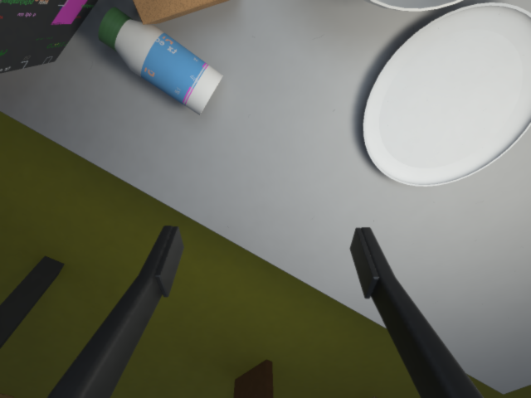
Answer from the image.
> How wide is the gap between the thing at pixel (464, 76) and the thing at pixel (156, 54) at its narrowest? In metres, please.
0.143
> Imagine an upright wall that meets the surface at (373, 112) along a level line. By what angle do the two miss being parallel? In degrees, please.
73
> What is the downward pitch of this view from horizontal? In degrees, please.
56
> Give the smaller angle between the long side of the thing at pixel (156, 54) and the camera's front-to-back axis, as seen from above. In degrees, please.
53
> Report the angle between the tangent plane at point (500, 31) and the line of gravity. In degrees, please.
78
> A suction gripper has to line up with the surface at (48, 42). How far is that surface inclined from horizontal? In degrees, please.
90
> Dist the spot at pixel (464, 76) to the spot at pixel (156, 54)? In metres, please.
0.288
